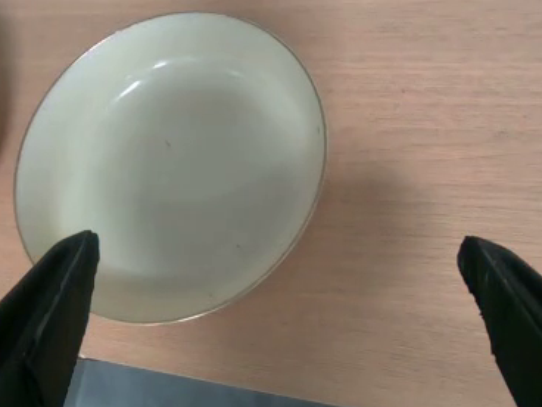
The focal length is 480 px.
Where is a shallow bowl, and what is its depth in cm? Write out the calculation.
Location: (170, 164)
Edges: (63, 73), (284, 258)
Span in pixels = √((284 − 63)² + (258 − 73)²) = 288 px
Physical span ≈ 14.7 cm
Depth = focal length × physical span / span in pixels = 480 × 14.7 / 288 = 24.5 cm
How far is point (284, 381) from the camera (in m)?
0.21
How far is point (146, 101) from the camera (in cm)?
26.0
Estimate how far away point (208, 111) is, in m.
0.26
